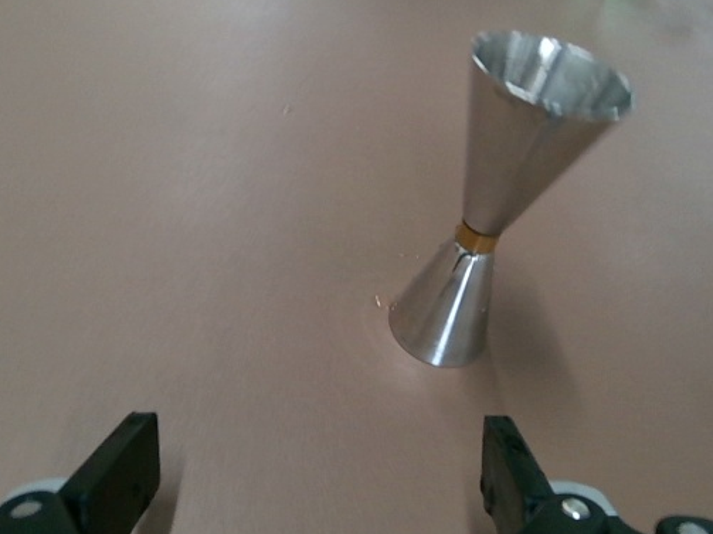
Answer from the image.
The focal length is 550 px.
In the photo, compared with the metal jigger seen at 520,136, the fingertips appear lower.
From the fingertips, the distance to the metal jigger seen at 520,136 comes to 0.104 meters.
